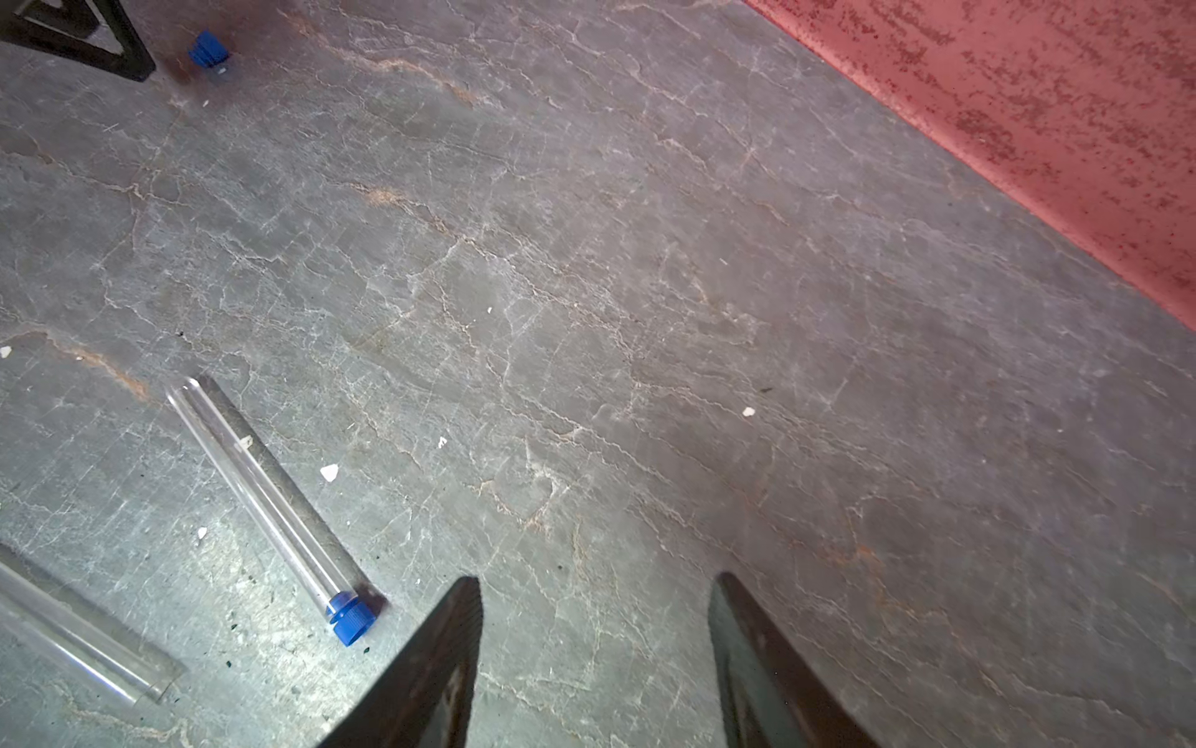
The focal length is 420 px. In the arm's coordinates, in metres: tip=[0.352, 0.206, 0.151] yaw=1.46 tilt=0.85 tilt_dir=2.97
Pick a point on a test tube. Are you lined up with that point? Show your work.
Test tube: pixel (321, 578)
Where the gripper would land if lowered straight down: (574, 577)
Gap right in the picture ~ -0.128 m
Gap up in the picture ~ -0.001 m
Picture right, in the arm's axes = (cos(yaw), sin(yaw)) = (cos(1.46), sin(1.46)) = (0.111, 0.994)
Picture up, in the arm's axes = (-sin(yaw), cos(yaw)) = (-0.994, 0.111)
Move = gap right * picture right + gap up * picture up = -0.128 * (0.111, 0.994) + (-0.001) * (-0.994, 0.111) = (-0.013, -0.127) m
Target = tip + move = (0.352, 0.206) + (-0.013, -0.127) = (0.339, 0.079) m
Distance to move = sqrt((-0.013)**2 + (-0.127)**2) = 0.128 m
Lined up (within 0.02 m)? 0.128 >= 0.02, so no
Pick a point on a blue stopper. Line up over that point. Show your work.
Blue stopper: pixel (351, 614)
Where the gripper would land if lowered straight down: (574, 577)
Gap right in the picture ~ -0.105 m
Gap up in the picture ~ -0.015 m
Picture right, in the arm's axes = (cos(yaw), sin(yaw)) = (cos(1.46), sin(1.46)) = (0.111, 0.994)
Picture up, in the arm's axes = (-sin(yaw), cos(yaw)) = (-0.994, 0.111)
Move = gap right * picture right + gap up * picture up = -0.105 * (0.111, 0.994) + (-0.015) * (-0.994, 0.111) = (0.003, -0.106) m
Target = tip + move = (0.352, 0.206) + (0.003, -0.106) = (0.355, 0.100) m
Distance to move = sqrt(0.003**2 + (-0.106)**2) = 0.106 m
Lined up before the move (within 0.02 m)? 0.106 >= 0.02, so no
